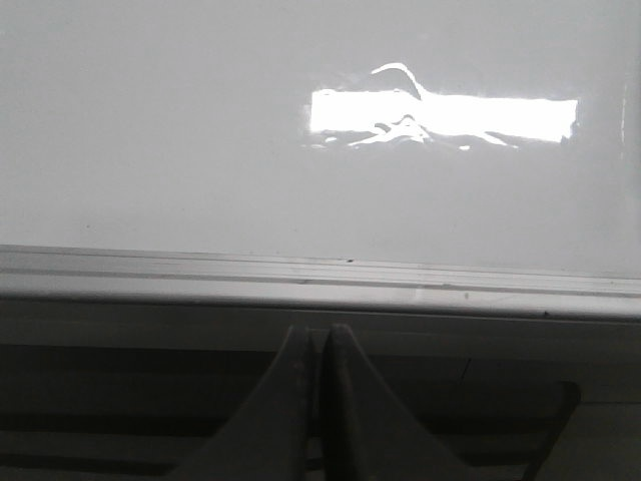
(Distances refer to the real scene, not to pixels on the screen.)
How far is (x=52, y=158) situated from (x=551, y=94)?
22.8cm

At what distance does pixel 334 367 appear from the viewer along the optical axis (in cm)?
9.5

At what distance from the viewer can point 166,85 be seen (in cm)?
22.4

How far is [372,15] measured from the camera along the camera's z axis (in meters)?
0.241

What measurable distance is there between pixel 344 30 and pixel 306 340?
0.179 metres

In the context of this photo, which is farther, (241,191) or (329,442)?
(241,191)

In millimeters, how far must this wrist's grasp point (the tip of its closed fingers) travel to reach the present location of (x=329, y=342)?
15

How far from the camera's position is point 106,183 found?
21.1 cm

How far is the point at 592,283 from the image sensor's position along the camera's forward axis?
215mm

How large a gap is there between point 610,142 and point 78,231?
9.51 inches

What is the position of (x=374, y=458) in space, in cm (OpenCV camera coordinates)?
(0.7, 3.1, 6.5)

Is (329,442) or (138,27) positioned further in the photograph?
(138,27)

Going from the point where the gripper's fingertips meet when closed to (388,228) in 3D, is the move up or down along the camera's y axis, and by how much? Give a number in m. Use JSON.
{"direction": "up", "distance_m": 0.029}

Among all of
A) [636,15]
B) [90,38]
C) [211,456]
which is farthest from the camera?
[636,15]

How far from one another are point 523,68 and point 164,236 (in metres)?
0.185

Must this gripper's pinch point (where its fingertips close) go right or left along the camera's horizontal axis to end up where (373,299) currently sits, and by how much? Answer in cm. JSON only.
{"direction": "right", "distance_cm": 2.1}

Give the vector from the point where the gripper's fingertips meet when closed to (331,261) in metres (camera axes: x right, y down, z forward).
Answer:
(0.005, -0.016, 0.090)

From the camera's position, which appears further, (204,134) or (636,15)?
(636,15)

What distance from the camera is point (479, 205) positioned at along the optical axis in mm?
222

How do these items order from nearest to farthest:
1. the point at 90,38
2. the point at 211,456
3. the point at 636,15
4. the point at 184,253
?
the point at 211,456 → the point at 184,253 → the point at 90,38 → the point at 636,15

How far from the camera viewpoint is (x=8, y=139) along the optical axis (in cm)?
21.2

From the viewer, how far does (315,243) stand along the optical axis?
0.697 feet

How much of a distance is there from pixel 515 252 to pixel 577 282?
28 millimetres

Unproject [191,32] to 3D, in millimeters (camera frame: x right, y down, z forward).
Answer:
(-60, -87, 231)

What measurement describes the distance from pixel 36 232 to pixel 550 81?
0.241 meters

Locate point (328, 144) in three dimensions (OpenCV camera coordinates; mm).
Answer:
(3, -34, 224)

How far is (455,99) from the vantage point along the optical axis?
234mm
